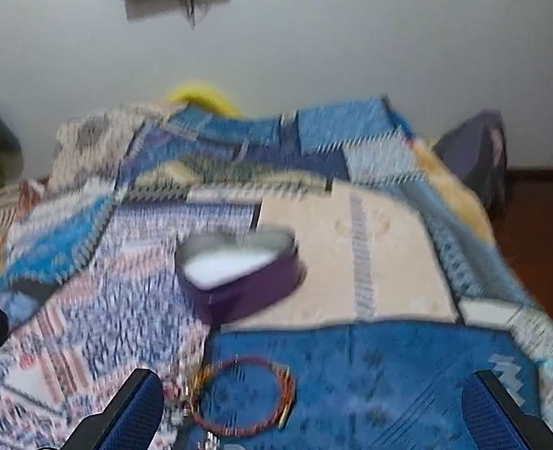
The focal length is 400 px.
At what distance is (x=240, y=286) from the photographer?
27.7cm

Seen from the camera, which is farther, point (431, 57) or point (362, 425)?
point (431, 57)

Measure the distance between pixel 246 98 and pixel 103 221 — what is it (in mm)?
1215

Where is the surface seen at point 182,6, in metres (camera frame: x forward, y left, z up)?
(1.355, 0.369, 0.837)

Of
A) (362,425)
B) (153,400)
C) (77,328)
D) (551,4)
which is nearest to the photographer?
(153,400)

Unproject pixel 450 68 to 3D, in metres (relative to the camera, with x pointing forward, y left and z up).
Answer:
(1.431, -0.682, 0.648)

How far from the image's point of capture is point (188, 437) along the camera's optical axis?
19.7 cm

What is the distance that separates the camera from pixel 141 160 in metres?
0.683

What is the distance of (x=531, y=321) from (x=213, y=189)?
0.350 m

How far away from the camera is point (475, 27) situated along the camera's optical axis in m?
1.333

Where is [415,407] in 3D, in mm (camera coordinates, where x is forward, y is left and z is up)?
(184, -71, -93)

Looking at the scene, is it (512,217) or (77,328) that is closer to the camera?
(77,328)

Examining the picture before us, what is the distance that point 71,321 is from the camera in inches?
11.83

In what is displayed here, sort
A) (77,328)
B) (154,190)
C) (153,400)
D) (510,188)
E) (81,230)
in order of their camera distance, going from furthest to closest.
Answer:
(510,188) > (154,190) > (81,230) > (77,328) > (153,400)

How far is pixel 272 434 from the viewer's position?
190mm

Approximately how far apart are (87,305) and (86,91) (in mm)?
1497

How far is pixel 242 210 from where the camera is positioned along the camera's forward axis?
428 mm

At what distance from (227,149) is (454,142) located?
1009 mm

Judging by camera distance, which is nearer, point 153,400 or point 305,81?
point 153,400

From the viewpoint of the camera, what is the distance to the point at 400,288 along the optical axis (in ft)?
0.934

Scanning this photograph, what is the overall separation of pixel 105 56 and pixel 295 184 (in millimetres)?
1378

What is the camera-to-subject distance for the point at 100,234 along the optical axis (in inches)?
16.47

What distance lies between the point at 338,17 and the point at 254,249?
1323mm
